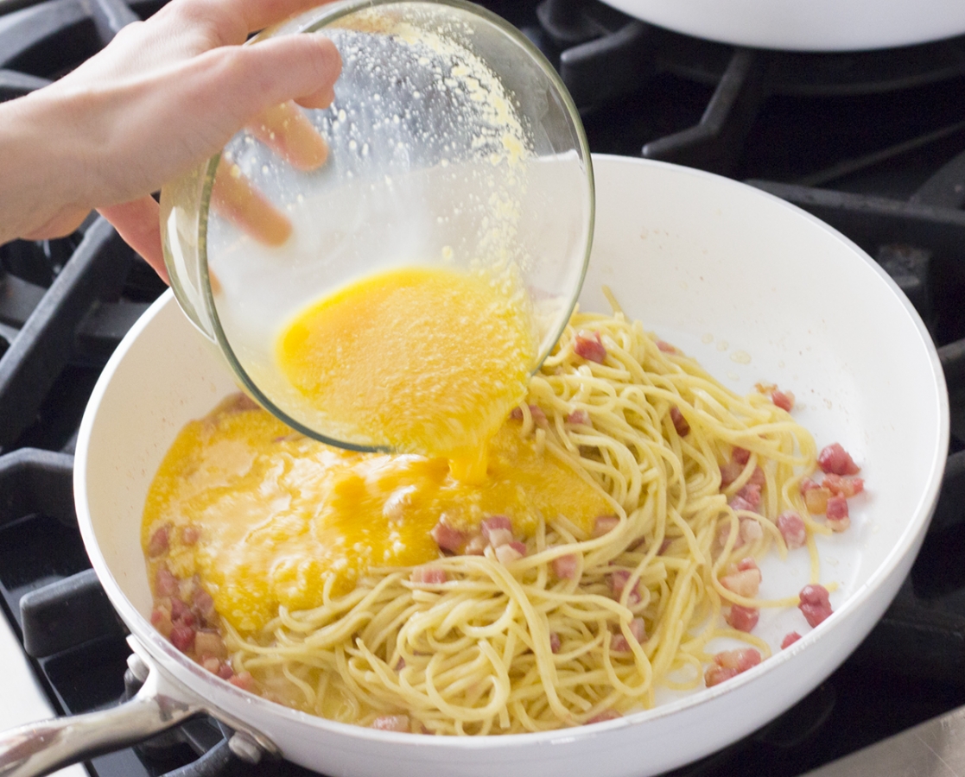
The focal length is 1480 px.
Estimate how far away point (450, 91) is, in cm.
46.8
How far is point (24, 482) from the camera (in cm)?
48.7
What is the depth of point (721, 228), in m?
0.555
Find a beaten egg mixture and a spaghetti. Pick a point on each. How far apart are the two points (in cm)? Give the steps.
Beaten egg mixture: pixel (331, 509), depth ≈ 48.6 cm
Spaghetti: pixel (554, 566), depth ≈ 49.5 cm
Gap across the image ≈ 7.6 cm
Depth gap = 49.5 - 48.6 = 0.9 cm
Straight-line distance = √(gap across the image² + depth gap²) = √(7.6² + 0.9²) = 7.7 cm
